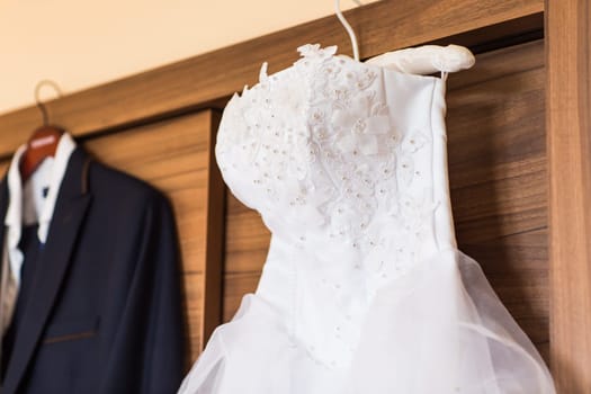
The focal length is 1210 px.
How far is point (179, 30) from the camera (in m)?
2.067
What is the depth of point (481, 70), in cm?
173.6
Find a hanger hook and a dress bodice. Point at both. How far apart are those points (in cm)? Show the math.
Hanger hook: pixel (41, 103), depth ≈ 221.2 cm
Dress bodice: pixel (338, 187), depth ≈ 165.1 cm
Difference in the image plane ≈ 54.7 cm
Depth difference = 221.2 - 165.1 = 56.1 cm
Total distance = √(difference in the image plane² + depth difference²) = √(54.7² + 56.1²) = 78.4 cm
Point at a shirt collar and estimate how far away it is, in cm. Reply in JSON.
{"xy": [51, 194], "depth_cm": 210.8}
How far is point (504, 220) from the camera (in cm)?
168.4
